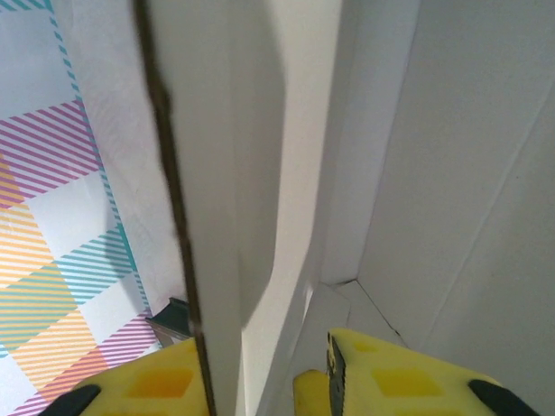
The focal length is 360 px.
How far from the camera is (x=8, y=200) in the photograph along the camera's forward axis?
1.203 ft

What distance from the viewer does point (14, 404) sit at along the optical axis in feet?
1.481

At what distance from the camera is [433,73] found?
0.164 m

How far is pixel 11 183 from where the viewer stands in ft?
1.191

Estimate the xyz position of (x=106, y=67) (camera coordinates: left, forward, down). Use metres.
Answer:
(0.150, 0.311, -0.124)

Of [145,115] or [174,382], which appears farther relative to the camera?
[145,115]

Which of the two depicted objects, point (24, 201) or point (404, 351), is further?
point (24, 201)

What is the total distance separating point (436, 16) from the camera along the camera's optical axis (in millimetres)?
153

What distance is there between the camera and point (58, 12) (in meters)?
0.314

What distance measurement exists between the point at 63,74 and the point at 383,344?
41.9 centimetres

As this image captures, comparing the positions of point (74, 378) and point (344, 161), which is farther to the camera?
point (74, 378)

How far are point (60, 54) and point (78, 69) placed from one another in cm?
4.6

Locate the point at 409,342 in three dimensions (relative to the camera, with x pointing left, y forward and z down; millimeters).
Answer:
(-90, 240, 92)

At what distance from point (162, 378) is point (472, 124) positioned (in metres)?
0.161

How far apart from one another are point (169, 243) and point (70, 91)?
0.641 feet

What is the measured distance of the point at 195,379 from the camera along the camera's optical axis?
0.218 feet

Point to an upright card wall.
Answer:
(217,175)

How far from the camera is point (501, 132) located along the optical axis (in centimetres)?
15.4
